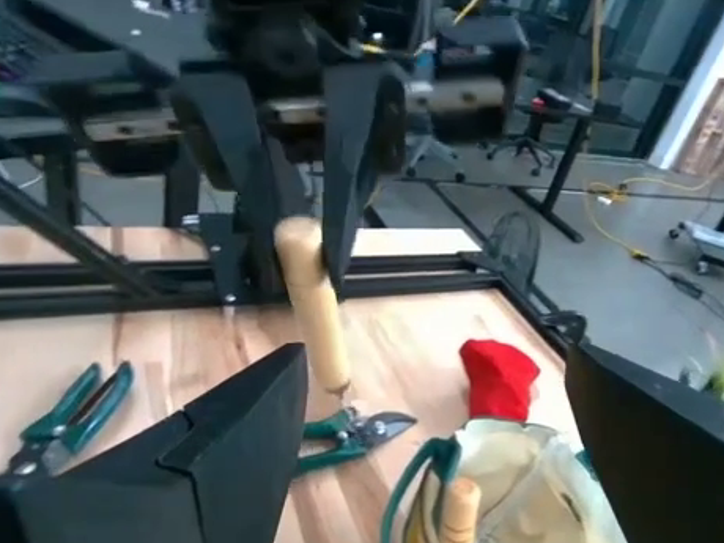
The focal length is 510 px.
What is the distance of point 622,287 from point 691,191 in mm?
2710

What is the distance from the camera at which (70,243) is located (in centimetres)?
54.0

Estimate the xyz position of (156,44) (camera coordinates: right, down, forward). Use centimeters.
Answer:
(-40.6, -45.0, 104.3)

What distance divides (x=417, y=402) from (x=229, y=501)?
518 mm

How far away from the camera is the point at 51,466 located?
41.3 cm

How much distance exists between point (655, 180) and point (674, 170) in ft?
1.265

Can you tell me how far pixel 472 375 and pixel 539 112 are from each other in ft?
8.610

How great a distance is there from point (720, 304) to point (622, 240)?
78.5 centimetres

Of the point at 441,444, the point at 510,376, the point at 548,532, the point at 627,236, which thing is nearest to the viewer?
the point at 441,444

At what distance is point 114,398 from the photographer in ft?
1.547

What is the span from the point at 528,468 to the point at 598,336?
2391 millimetres

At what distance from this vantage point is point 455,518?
0.811 ft

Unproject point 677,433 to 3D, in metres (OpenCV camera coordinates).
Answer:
(0.044, 0.023, 0.068)

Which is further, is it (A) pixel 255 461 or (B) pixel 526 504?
(B) pixel 526 504

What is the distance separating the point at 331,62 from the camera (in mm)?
202

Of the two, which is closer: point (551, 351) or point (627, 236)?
point (551, 351)

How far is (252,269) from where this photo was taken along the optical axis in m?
0.662

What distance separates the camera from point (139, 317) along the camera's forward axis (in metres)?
0.589

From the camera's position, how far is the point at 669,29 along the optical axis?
4440mm

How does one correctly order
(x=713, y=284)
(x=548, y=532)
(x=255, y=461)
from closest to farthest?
(x=255, y=461) → (x=548, y=532) → (x=713, y=284)

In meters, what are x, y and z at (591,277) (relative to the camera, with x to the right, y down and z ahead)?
(1.393, 0.038, 3.005)

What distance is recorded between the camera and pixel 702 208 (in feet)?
14.729

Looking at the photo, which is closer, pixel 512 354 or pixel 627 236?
pixel 512 354
